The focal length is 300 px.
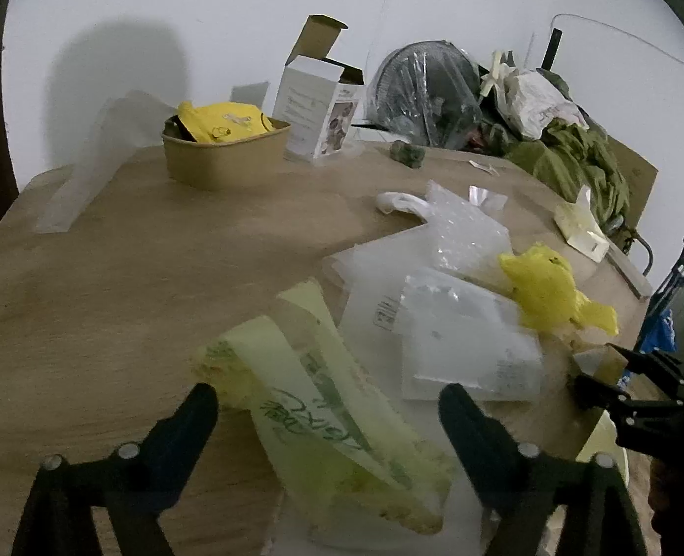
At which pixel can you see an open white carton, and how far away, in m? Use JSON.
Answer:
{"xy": [316, 110], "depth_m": 0.376}

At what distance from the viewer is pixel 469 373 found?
16.7 cm

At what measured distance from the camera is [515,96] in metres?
0.794

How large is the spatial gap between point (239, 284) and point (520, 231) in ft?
1.371

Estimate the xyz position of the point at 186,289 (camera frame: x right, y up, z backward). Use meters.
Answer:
(-0.109, -0.006, -0.195)

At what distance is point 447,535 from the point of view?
0.349 feet

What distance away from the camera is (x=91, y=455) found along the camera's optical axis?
94 millimetres

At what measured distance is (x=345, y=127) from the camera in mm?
447

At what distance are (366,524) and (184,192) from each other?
1.109ft

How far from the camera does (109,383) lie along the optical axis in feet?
0.418

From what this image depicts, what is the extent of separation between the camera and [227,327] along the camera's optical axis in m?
0.179

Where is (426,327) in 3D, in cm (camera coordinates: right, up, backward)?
(5.1, -2.9, -17.7)

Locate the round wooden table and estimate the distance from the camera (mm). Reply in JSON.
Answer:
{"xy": [83, 288], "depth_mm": 168}

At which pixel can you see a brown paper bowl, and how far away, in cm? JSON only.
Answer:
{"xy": [225, 154], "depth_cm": 28.6}

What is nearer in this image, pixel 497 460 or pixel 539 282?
pixel 497 460

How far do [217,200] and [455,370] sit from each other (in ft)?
0.889

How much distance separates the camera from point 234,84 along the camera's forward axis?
52.9cm

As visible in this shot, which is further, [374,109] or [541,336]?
[374,109]

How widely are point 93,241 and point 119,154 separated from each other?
240 mm

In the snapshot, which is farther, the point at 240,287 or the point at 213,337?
the point at 240,287

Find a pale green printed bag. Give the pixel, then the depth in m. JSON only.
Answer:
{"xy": [330, 411], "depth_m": 0.085}
